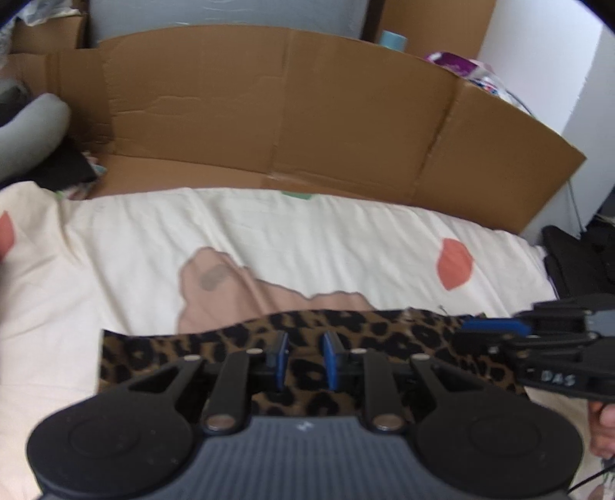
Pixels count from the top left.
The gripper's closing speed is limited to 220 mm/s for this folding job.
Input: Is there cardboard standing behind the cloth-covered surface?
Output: Yes, there is.
Input: Nearer to camera: the cream bedsheet seen at (269, 239), or the leopard-print garment seen at (238, 342)?
Output: The leopard-print garment.
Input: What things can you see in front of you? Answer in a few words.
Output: Leopard-print fabric, patterned cream cloth, cardboard, another gripper
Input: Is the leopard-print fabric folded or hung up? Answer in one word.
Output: Folded
Input: depth of the cardboard wall seen at (288, 115)
[millimetres] A rough figure will do.
Output: About 337 mm.
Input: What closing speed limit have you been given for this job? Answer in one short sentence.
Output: My closing speed limit is 220 mm/s.
